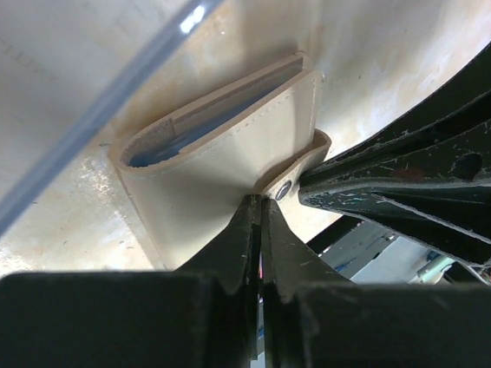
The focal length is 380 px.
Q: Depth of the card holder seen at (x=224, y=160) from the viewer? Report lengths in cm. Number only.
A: 12.3
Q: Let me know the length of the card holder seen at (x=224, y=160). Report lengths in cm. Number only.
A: 7.5
